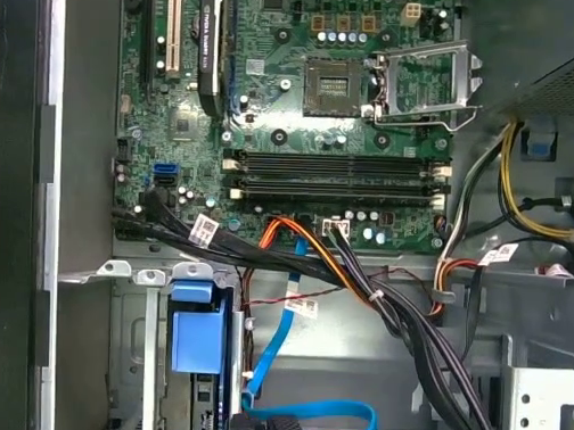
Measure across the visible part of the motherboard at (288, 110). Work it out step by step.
Real size ≈ 22.3 cm
Opposite edges: (118, 101), (428, 118)
Size in pixels = sqrt((428 - 118)^2 + (118 - 101)^2) = 310 px
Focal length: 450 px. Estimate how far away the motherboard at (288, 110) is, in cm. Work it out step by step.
Depth = focal length * real size / size in pixels = 450 * 22.3 / 310 = 32.4 cm
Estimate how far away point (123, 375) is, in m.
0.353
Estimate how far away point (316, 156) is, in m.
0.324
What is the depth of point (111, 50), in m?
0.314
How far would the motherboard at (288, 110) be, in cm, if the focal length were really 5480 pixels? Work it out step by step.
Depth = focal length * real size / size in pixels = 5480 * 22.3 / 310 = 394.2 cm
